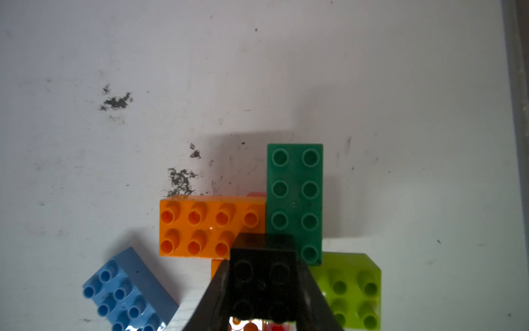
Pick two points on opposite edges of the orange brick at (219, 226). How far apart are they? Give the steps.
Physical span ≈ 6.3 cm
Endpoints: (159, 228), (265, 226)
Apparent span = √((265 - 159)² + (228 - 226)²) = 106 px
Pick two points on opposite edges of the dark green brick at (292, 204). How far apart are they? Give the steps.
Physical span ≈ 3.1 cm
Endpoints: (266, 204), (322, 204)
Apparent span = 322 - 266 = 56 px
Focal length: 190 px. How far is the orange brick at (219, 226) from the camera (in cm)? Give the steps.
Distance from the camera = focal length · physical span / apparent span = 190 · 6.3 / 106 = 11.3 cm
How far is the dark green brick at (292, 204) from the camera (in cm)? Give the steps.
Distance from the camera = focal length · physical span / apparent span = 190 · 3.1 / 56 = 10.5 cm
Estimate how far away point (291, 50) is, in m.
0.157
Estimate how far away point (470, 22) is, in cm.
15.4
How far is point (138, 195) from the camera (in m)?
0.159
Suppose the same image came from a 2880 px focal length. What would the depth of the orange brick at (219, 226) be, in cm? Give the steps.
Distance from the camera = focal length · physical span / apparent span = 2880 · 6.3 / 106 = 171.2 cm
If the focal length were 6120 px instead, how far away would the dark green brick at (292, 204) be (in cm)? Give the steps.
Distance from the camera = focal length · physical span / apparent span = 6120 · 3.1 / 56 = 338.8 cm
